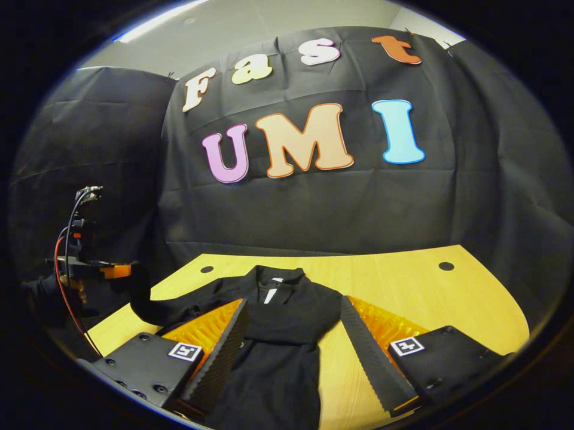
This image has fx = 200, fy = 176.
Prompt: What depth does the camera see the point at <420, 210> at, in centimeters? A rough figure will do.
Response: approximately 63 centimeters

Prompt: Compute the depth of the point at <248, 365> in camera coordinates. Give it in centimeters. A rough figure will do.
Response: approximately 24 centimeters

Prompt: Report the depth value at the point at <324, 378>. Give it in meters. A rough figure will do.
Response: approximately 0.20 meters

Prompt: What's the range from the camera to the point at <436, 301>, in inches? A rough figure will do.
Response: approximately 12 inches

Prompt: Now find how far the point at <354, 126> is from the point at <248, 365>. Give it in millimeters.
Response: approximately 856 millimeters

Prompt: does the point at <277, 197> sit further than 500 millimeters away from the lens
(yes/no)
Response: yes

